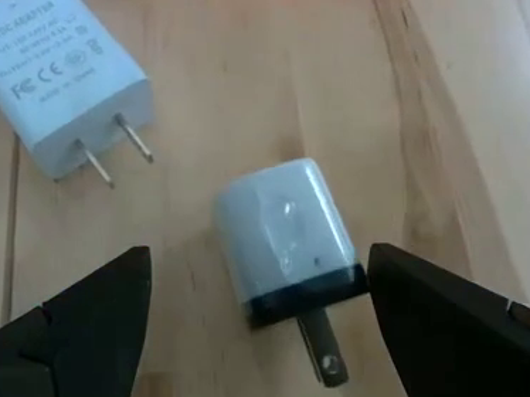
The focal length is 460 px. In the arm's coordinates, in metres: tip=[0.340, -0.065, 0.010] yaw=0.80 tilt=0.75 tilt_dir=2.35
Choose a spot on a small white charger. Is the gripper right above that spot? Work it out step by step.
Small white charger: at (282, 241)
Where the gripper would land: (274, 273)
Gap right in the image ≈ 0.002 m
Gap up in the image ≈ 0.007 m
Image right, in the arm's axes = (cos(yaw), sin(yaw)) = (cos(0.80), sin(0.80)) = (0.697, 0.717)
Image up, in the arm's axes = (-sin(yaw), cos(yaw)) = (-0.717, 0.697)
Move = gap right · image right + gap up · image up = 0.002 · (0.697, 0.717) + 0.007 · (-0.717, 0.697) = (-0.004, 0.006) m
Goal = tip + move = (0.340, -0.065) + (-0.004, 0.006) = (0.336, -0.059) m
Length of the move = √((-0.004)² + 0.006²) = 0.007 m
Lined up (within 0.02 m)? 0.007 < 0.02, so yes
